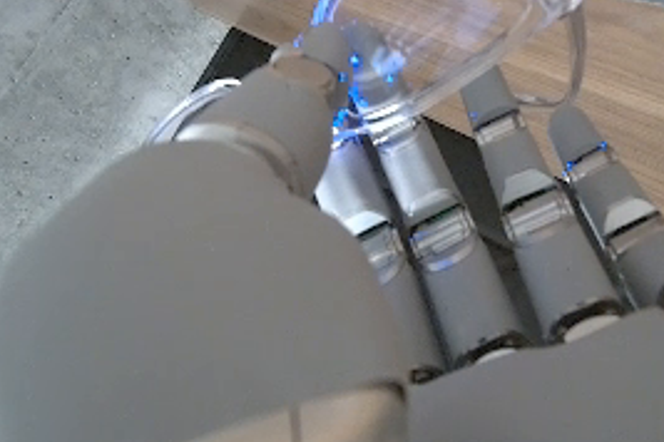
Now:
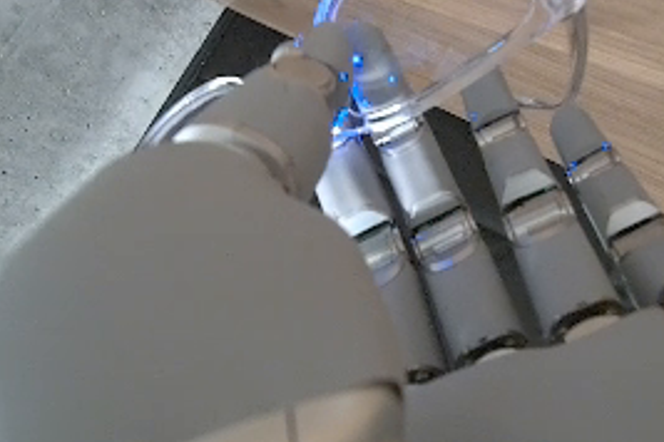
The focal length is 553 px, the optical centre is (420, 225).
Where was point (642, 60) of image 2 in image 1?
[643, 94]
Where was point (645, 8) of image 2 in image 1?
[645, 50]
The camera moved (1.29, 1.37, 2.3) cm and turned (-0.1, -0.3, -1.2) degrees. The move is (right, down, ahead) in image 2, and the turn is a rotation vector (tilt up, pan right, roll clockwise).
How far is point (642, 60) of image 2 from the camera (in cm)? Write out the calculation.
Match in image 1: (643, 94)
Lens distortion: small, but non-square pixels can throw off triangulation
Depth ≈ 30.0 cm
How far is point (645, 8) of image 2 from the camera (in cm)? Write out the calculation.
Match in image 1: (645, 50)
Lens distortion: small, but non-square pixels can throw off triangulation
Depth ≈ 26.7 cm
